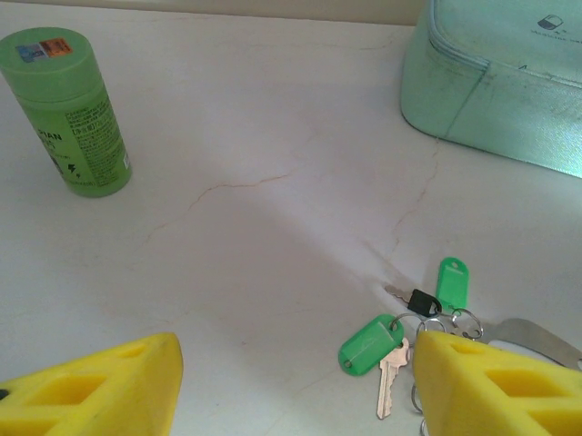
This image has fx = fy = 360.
sideways move needed to align with the green cylinder near column 49, row 68, in millimeters?
left 135 mm

Gripper needs to face the green key tag near column 362, row 351. What's the shift across and up/down, in millimeters?
right 42 mm; down 101 mm

How far forward along the gripper's pointing direction does the green key tag near column 362, row 351 sit relative to the gripper's fingertips, in millimeters?
approximately 96 mm

From the camera, how far is the green cylinder near column 49, row 68, in millimeters?
approximately 194 mm

Given the wrist camera frame, should the end effector be moved up or down to point directly at the green cylinder near column 49, row 68?
up

